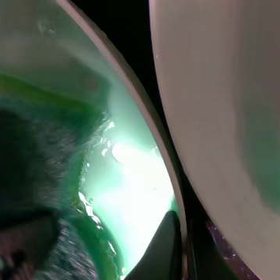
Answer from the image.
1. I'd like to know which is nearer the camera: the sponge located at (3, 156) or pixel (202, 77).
pixel (202, 77)
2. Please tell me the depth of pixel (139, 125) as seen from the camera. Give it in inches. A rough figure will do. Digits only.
3
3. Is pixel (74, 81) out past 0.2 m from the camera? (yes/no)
No
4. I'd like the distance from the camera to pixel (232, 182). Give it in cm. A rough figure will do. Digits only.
8
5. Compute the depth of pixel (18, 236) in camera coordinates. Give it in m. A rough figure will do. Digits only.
0.10
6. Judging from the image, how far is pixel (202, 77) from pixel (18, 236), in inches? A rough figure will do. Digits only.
3
